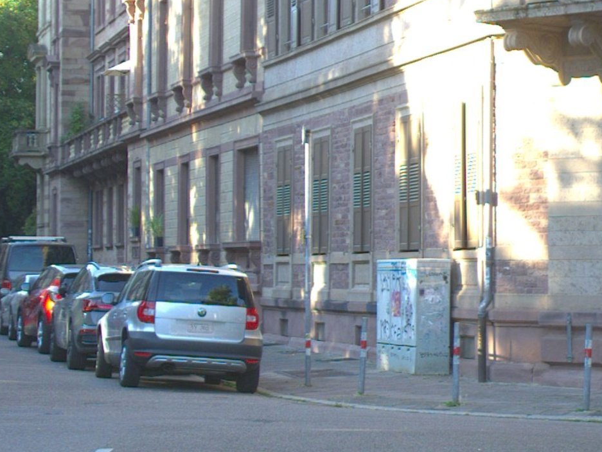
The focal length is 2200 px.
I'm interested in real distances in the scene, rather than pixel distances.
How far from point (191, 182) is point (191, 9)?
4.18 meters

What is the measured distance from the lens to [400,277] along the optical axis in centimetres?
3211

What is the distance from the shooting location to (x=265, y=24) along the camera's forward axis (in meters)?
45.1

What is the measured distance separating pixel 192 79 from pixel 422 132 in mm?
19939

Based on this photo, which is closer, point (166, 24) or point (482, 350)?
point (482, 350)

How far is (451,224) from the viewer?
1256 inches

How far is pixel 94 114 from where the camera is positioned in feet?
250

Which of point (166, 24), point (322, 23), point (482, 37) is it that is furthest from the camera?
point (166, 24)

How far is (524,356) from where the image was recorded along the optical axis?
28871 mm

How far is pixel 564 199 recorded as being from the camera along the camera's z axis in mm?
28304

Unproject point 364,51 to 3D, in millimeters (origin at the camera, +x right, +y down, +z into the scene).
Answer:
(1070, -2924, 37064)

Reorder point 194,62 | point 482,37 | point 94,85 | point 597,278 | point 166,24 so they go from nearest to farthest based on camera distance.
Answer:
point 597,278
point 482,37
point 194,62
point 166,24
point 94,85

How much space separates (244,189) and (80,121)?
100ft

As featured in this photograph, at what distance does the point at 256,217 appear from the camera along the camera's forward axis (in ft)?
149

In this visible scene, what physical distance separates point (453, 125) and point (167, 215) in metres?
24.7

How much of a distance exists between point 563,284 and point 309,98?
42.5ft

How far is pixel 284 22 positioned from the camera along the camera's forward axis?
1697 inches

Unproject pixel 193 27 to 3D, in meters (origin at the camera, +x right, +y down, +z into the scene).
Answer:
(-2.57, -4.75, 53.06)

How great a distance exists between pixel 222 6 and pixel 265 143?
6.18m

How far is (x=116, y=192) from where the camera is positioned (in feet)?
247

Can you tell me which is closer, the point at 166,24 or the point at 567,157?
the point at 567,157

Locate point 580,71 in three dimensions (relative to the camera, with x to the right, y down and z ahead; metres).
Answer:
(3.57, -1.96, 28.08)

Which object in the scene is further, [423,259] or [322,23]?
[322,23]
